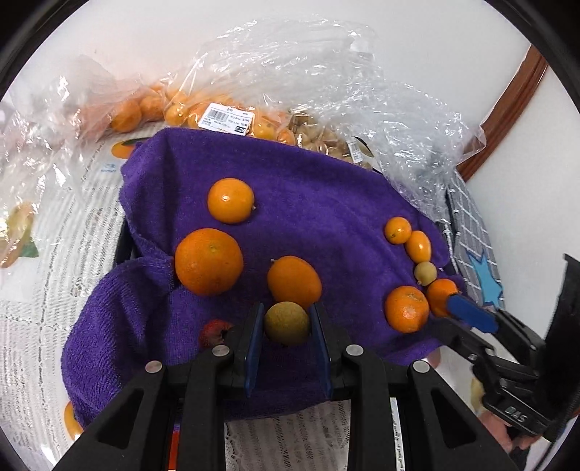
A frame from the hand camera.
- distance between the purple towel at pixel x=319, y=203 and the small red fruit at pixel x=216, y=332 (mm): 166
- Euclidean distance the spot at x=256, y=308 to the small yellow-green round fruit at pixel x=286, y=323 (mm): 18
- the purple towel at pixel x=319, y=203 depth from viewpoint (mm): 225
